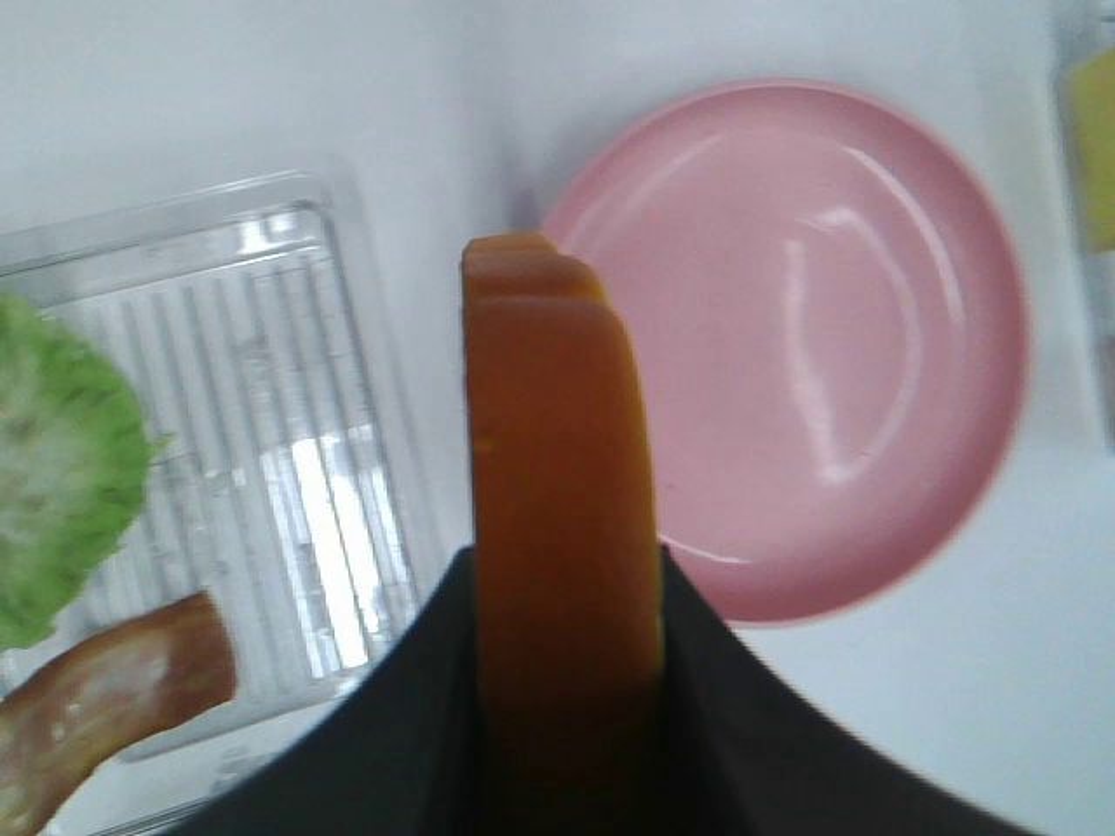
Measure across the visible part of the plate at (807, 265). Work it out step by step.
Physical size ≈ 20.3 cm
Opposite edges: (721, 87), (905, 574)
Apparent size = √((905 - 721)² + (574 - 87)²) = 521 px
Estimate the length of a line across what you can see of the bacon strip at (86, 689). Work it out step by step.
Physical size ≈ 4.1 cm
Opposite edges: (63, 655), (125, 745)
Apparent size = √((125 - 63)² + (745 - 655)²) = 109 px
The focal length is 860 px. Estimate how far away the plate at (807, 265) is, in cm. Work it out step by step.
Depth = focal length × physical size / apparent size = 860 × 20.3 / 521 = 33.5 cm
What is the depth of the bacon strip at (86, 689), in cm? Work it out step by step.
Depth = focal length × physical size / apparent size = 860 × 4.1 / 109 = 32.3 cm
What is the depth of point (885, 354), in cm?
36.1
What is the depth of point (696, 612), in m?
0.096
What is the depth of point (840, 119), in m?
0.335
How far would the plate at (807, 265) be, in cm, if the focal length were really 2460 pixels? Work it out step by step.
Depth = focal length × physical size / apparent size = 2460 × 20.3 / 521 = 95.9 cm
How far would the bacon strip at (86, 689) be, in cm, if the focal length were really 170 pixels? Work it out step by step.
Depth = focal length × physical size / apparent size = 170 × 4.1 / 109 = 6.4 cm
